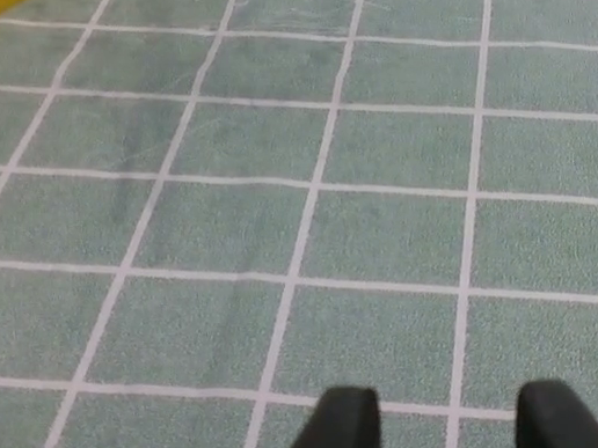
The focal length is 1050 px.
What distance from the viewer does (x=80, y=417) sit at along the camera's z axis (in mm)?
270

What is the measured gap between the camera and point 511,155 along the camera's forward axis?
0.325 m

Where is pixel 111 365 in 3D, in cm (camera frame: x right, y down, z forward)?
(-4.8, 3.7, 28.1)

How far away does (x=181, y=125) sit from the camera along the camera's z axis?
13.82 inches

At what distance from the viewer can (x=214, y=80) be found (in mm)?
367

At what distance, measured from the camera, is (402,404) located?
0.858ft

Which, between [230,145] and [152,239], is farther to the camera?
[230,145]

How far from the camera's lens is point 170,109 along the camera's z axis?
358 millimetres

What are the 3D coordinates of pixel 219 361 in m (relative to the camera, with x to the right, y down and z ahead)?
(-0.020, 0.036, 0.278)

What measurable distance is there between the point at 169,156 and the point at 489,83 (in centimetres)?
11.0

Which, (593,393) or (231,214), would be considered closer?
(593,393)

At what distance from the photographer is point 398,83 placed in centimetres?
35.7

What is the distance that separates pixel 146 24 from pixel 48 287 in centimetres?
13.2

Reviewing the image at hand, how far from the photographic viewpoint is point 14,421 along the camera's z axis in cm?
27.0

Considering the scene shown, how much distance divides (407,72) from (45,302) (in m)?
0.144

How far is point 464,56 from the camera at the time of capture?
1.197 feet

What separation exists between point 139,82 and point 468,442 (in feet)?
0.599

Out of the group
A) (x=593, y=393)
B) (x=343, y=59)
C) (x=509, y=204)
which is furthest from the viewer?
(x=343, y=59)

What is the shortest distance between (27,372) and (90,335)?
18 millimetres

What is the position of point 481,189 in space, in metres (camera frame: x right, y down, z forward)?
(0.055, -0.011, 0.315)

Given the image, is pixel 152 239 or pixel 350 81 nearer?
pixel 152 239

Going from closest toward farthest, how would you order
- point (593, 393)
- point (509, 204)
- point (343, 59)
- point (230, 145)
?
point (593, 393), point (509, 204), point (230, 145), point (343, 59)

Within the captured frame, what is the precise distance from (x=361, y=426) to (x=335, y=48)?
0.283 metres
